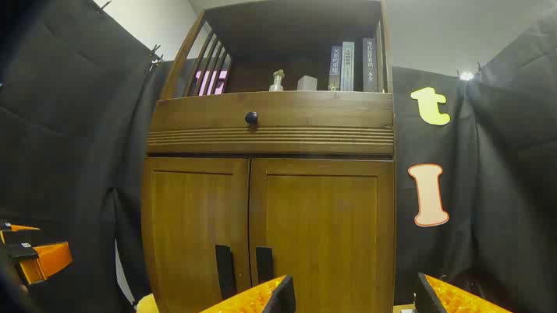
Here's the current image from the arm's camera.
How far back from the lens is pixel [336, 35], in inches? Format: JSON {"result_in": 30.4}
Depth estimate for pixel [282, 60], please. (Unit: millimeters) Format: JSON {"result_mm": 942}
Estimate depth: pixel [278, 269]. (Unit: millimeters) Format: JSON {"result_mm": 427}
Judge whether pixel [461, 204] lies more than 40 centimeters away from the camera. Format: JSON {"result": true}
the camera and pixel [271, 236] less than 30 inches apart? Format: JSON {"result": true}
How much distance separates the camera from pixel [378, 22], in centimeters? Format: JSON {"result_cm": 65.3}
